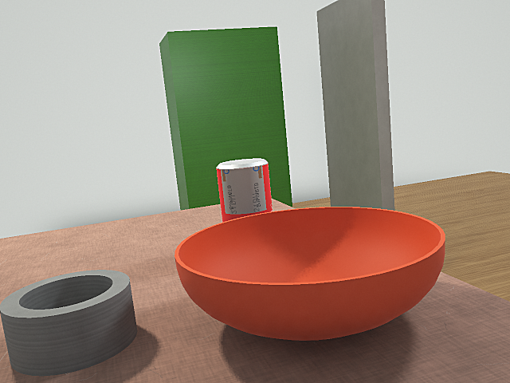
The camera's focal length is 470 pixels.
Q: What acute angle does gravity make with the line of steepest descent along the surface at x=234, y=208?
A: 0 degrees
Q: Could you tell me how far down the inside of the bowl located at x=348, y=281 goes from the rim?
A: 7.1 cm
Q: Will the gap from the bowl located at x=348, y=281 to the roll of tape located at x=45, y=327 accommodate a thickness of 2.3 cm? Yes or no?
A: Yes
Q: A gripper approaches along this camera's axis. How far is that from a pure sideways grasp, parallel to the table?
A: 10 degrees
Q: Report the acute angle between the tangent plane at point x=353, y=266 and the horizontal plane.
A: 31 degrees
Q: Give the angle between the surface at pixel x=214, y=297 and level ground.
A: 81 degrees
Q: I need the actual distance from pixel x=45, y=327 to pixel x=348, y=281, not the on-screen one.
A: 22.9 cm
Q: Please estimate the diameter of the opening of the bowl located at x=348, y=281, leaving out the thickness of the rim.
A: 21.9 cm
